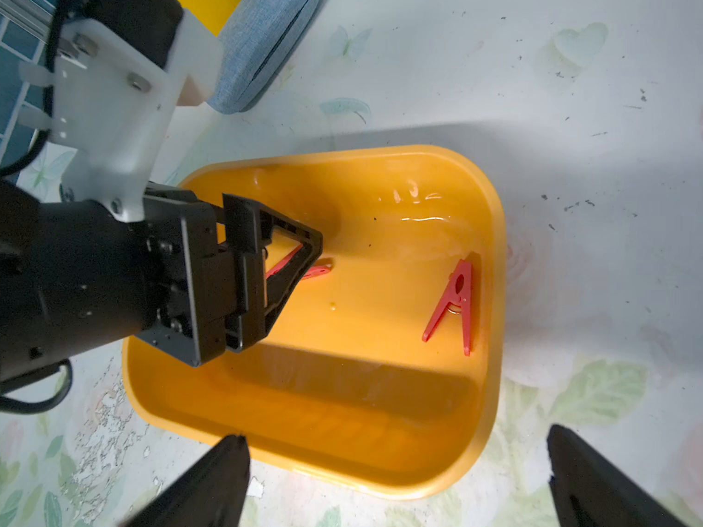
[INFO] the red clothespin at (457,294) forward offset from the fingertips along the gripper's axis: 11.3 cm.
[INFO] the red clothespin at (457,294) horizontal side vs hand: Right.
